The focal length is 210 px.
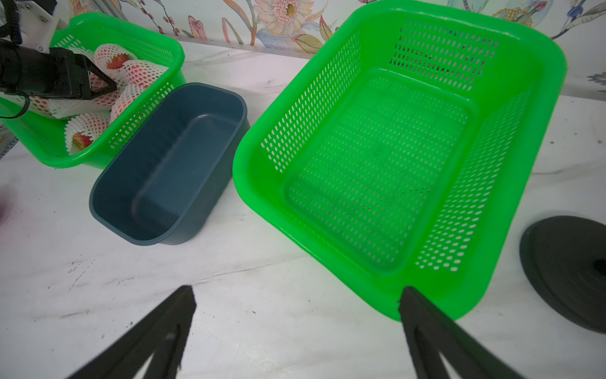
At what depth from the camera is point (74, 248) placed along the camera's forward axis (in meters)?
0.34

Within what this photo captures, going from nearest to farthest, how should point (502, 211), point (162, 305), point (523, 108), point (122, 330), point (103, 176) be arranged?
point (162, 305) < point (502, 211) < point (523, 108) < point (122, 330) < point (103, 176)

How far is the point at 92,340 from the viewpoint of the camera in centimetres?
28.4

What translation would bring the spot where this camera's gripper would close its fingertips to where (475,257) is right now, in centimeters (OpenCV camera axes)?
(15.0, 0.9, 8.3)

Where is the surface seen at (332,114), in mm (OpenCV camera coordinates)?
(63, -108, 366)

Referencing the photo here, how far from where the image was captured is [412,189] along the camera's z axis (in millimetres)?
301

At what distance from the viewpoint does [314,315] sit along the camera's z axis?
0.854 ft

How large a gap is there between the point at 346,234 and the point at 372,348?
121 mm

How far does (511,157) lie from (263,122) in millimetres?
267

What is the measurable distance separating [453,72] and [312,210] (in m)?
0.30

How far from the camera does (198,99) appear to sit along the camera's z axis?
1.265ft

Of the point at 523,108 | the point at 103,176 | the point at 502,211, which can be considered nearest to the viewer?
the point at 502,211

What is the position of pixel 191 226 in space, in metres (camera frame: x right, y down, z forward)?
(-0.145, 0.057, 0.294)

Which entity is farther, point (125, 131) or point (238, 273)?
point (125, 131)

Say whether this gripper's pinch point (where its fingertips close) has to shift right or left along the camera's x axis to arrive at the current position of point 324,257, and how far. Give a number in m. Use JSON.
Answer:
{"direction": "right", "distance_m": 0.025}

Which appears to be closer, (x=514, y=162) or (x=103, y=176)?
(x=514, y=162)

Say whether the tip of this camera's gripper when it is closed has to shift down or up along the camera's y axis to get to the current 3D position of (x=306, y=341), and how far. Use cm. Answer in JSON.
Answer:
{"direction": "down", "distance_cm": 12.5}

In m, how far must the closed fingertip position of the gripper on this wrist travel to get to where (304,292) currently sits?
0.20

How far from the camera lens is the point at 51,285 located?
32.4 cm

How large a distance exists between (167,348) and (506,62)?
0.44 m

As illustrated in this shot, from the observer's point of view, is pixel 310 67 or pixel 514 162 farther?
pixel 310 67

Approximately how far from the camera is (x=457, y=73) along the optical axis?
0.33m

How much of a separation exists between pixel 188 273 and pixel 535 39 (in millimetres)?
532

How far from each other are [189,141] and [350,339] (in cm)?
38.8

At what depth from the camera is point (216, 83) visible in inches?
18.17

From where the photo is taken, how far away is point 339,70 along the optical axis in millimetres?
341

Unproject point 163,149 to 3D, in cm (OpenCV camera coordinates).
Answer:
(-23.5, -5.4, 37.7)
